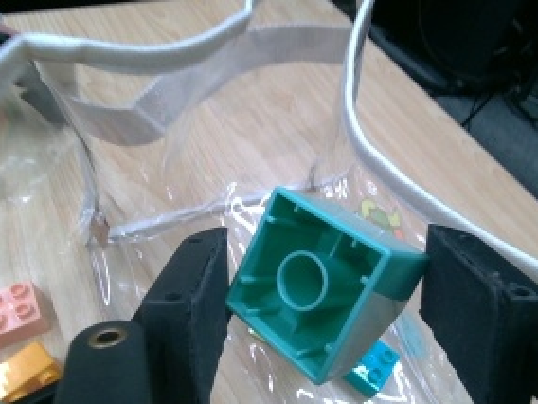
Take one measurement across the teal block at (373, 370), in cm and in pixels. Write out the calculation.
Real size ≈ 3.4 cm
Edges: (358, 388), (392, 349)
Apparent size = √((392 − 358)² + (388 − 349)²) = 52 px
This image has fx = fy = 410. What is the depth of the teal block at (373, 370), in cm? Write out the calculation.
Depth = focal length × real size / apparent size = 410 × 3.4 / 52 = 26.8 cm
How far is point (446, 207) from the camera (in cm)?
10.7
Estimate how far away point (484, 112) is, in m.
1.704
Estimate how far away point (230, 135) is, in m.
0.409
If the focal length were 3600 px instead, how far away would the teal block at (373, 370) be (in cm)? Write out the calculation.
Depth = focal length × real size / apparent size = 3600 × 3.4 / 52 = 235.4 cm
